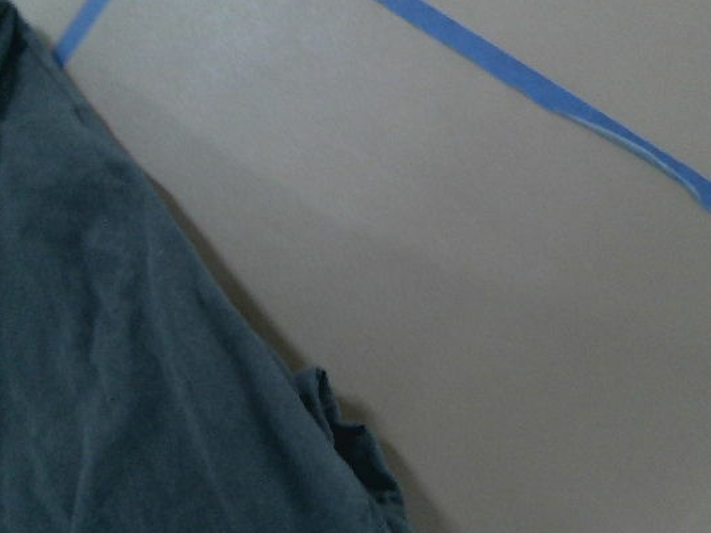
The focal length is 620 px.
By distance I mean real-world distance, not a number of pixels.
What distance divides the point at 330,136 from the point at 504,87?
2.73 inches

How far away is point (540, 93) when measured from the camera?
22.8cm

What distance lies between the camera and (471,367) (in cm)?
22.6

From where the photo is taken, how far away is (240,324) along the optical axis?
0.731 feet

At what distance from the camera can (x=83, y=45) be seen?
0.901 feet

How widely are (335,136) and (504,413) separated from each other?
4.87 inches

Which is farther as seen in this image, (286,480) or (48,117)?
(48,117)

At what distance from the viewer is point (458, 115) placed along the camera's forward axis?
235 mm

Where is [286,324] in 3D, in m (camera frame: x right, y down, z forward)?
(-0.027, 0.023, 0.243)

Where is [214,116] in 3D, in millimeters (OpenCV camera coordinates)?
(-59, -62, 257)

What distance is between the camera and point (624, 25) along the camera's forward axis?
22.4cm

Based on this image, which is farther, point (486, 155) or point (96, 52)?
point (96, 52)

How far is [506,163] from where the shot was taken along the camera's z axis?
22.9 centimetres

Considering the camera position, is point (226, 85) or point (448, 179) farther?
point (226, 85)

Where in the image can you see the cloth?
[90,419]

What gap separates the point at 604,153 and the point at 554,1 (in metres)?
0.061

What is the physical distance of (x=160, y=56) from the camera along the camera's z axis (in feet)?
0.871

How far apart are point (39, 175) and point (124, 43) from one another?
0.069 m
